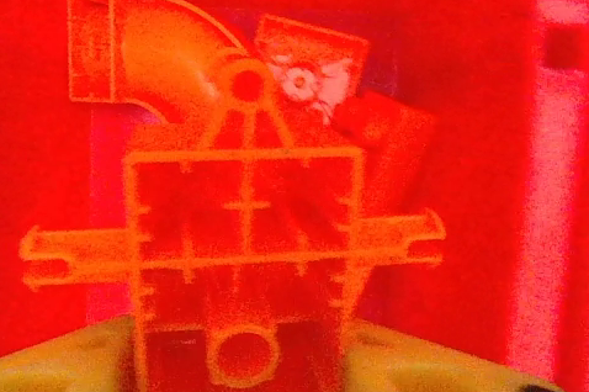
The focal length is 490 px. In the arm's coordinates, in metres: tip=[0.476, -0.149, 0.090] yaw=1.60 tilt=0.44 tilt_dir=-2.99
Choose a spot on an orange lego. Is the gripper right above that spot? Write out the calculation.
Orange lego: pixel (243, 260)
Where the gripper would land: (232, 341)
Offset right in the image ≈ 0.004 m
Offset up in the image ≈ 0.021 m
Image right, in the arm's axes = (cos(yaw), sin(yaw)) = (cos(1.60), sin(1.60)) = (-0.029, 1.000)
Image up, in the arm's axes = (-sin(yaw), cos(yaw)) = (-1.000, -0.029)
Move = offset right × image right + offset up × image up = 0.004 × (-0.029, 1.000) + 0.021 × (-1.000, -0.029) = (-0.021, 0.003) m
Target = tip + move = (0.476, -0.149) + (-0.021, 0.003) = (0.455, -0.146) m
Distance to move = √((-0.021)² + 0.003²) = 0.021 m
Lined up (within 0.02 m)? 0.021 ≥ 0.02, so no
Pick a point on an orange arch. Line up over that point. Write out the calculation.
Orange arch: pixel (157, 51)
Where the gripper would land: (232, 341)
Offset right in the image ≈ -0.021 m
Offset up in the image ≈ 0.064 m
Image right, in the arm's axes = (cos(yaw), sin(yaw)) = (cos(1.60), sin(1.60)) = (-0.029, 1.000)
Image up, in the arm's axes = (-sin(yaw), cos(yaw)) = (-1.000, -0.029)
Move = offset right × image right + offset up × image up = -0.021 × (-0.029, 1.000) + 0.064 × (-1.000, -0.029) = (-0.063, -0.023) m
Target = tip + move = (0.476, -0.149) + (-0.063, -0.023) = (0.413, -0.172) m
Distance to move = √((-0.063)² + (-0.023)²) = 0.067 m
Lined up to begin with (within 0.02 m)? 0.067 ≥ 0.02, so no
